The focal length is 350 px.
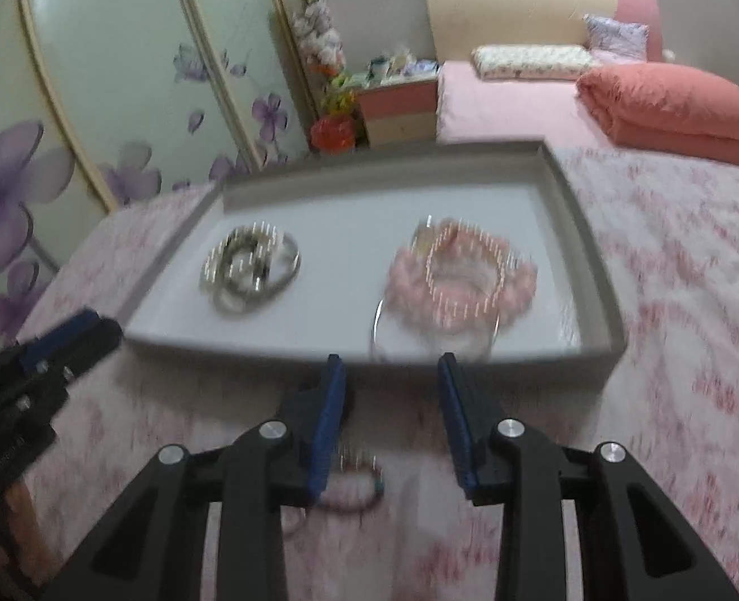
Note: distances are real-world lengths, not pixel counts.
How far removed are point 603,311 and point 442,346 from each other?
8.7 cm

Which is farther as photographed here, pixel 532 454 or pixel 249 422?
pixel 249 422

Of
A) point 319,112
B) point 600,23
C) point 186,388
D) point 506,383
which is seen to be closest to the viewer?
point 506,383

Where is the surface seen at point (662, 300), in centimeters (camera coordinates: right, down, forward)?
(17.7, 0.3, 15.5)

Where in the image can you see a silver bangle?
(376, 329)

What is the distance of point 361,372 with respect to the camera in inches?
6.11

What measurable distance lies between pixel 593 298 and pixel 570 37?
214.1 centimetres

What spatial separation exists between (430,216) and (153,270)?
24.0cm

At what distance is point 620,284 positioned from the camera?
0.17 m

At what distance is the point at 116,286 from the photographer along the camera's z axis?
32.5 cm

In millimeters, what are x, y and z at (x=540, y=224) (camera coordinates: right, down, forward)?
(122, -53, 222)

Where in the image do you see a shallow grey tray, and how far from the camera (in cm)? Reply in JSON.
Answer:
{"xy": [579, 228], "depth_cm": 17.8}

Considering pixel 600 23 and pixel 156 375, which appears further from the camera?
pixel 600 23

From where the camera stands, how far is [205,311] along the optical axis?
0.25 meters

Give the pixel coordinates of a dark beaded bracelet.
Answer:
(357, 481)

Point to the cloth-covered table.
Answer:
[730,307]

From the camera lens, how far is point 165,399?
7.95 inches

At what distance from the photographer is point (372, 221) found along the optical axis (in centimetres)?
27.0

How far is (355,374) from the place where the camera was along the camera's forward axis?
6.25 inches

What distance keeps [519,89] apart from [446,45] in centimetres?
69.4

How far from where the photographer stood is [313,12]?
4.695 feet
